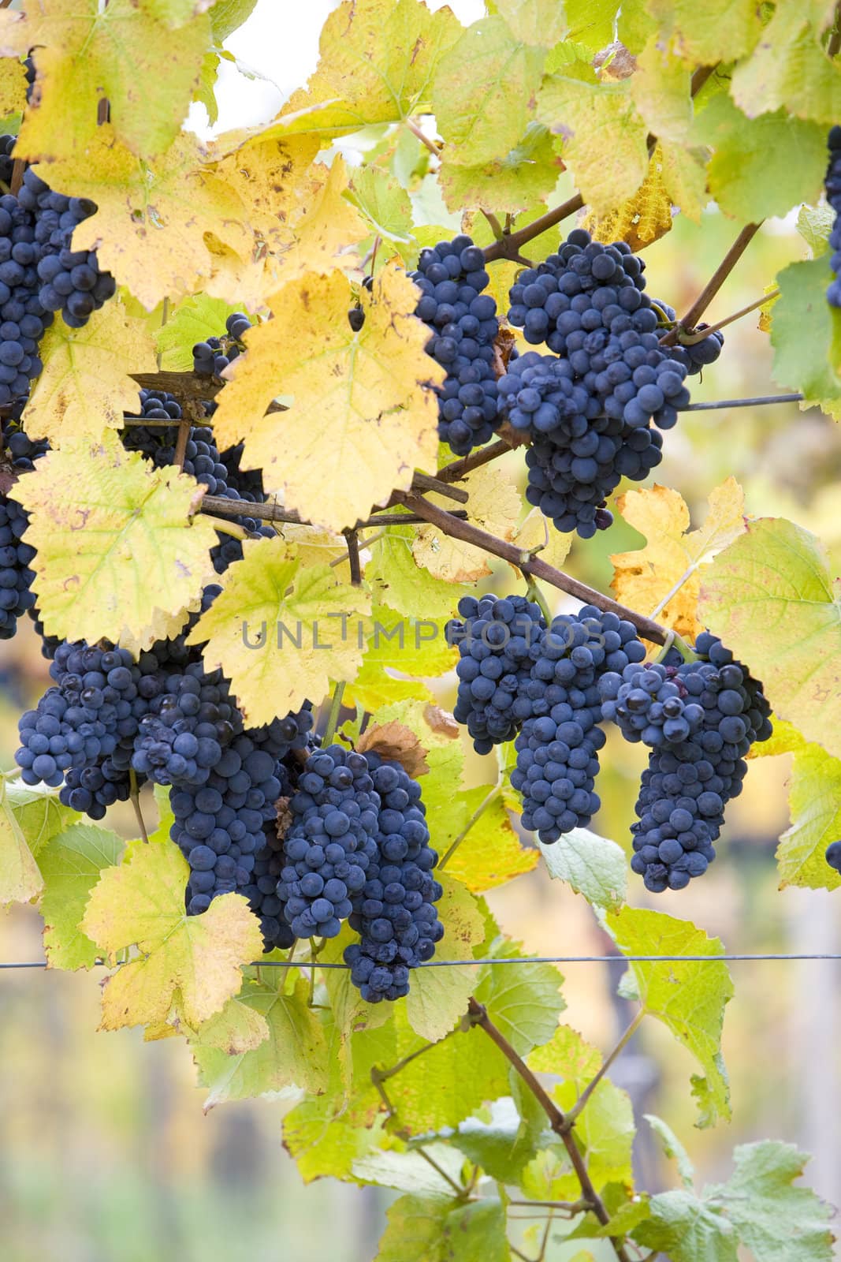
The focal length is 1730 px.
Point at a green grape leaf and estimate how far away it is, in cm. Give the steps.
Pixel: (113, 542)
Endpoints: (71, 441), (154, 637)
Span in pixels = √((154 - 71)² + (637 - 441)²) = 213 px
Actual span ≈ 11.3 cm
Depth = focal length × actual span / span in pixels = 1730 × 11.3 / 213 = 91.8 cm
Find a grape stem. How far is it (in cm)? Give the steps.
Pixel: (530, 565)
Endpoints: (401, 496), (664, 635)
Span in pixels = √((664 - 401)² + (635 - 496)²) = 297 px
Actual span ≈ 16.9 cm
Depth = focal length × actual span / span in pixels = 1730 × 16.9 / 297 = 98.4 cm
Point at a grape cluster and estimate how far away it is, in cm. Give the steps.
Pixel: (395, 890)
Endpoints: (387, 998), (403, 769)
Span in pixels = √((403 - 387)² + (998 - 769)²) = 230 px
Actual span ≈ 13.4 cm
Depth = focal length × actual span / span in pixels = 1730 × 13.4 / 230 = 100.8 cm
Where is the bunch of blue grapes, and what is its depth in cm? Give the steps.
Pixel: (695, 765)
Endpoints: (660, 891), (727, 649)
Span in pixels = √((727 - 660)² + (891 - 649)²) = 251 px
Actual span ≈ 13.7 cm
Depth = focal length × actual span / span in pixels = 1730 × 13.7 / 251 = 94.4 cm
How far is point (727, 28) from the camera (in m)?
0.828
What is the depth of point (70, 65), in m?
0.873
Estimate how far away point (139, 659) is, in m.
0.965
